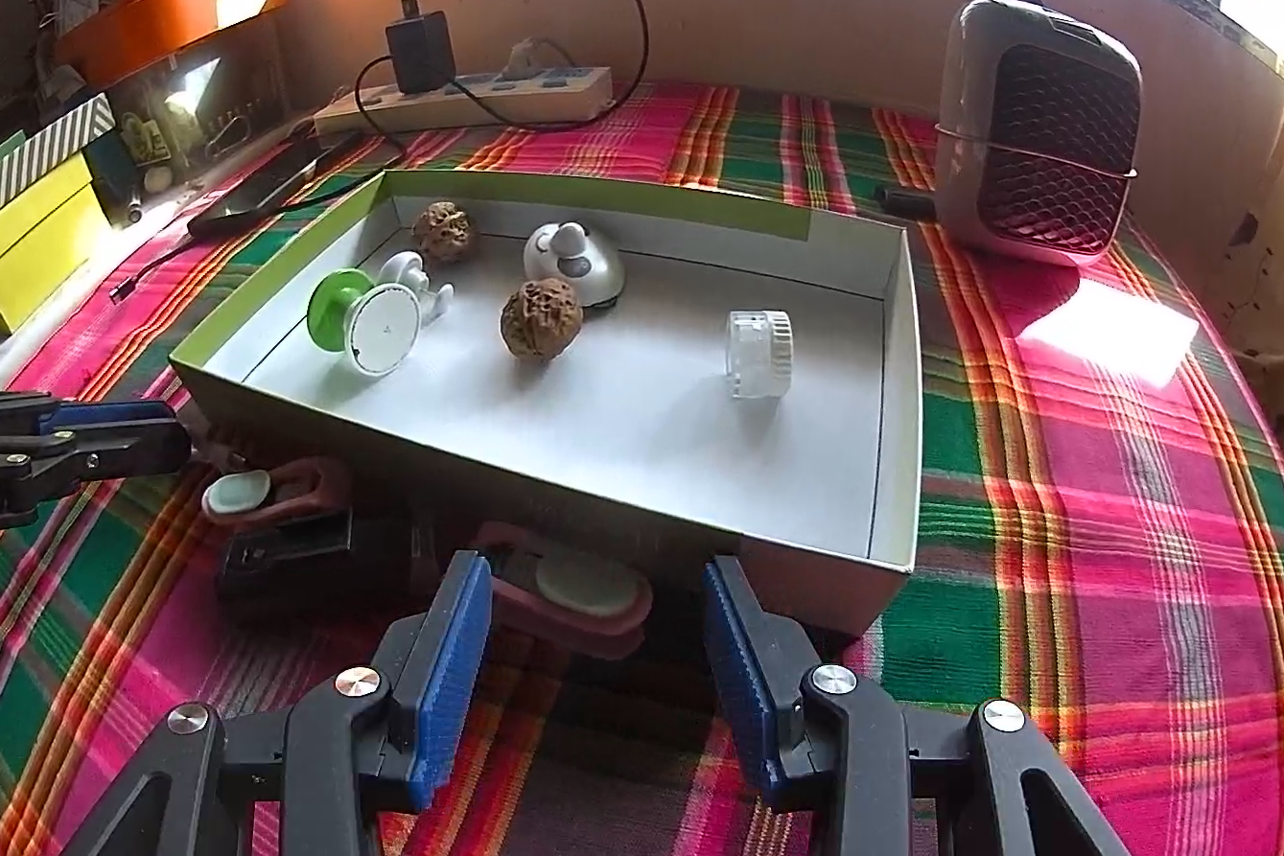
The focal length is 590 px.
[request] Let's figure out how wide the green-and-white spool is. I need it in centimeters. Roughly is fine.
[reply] 3 cm.
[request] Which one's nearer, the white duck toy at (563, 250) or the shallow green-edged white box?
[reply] The shallow green-edged white box.
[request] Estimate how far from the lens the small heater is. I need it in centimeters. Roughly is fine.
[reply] 17 cm.
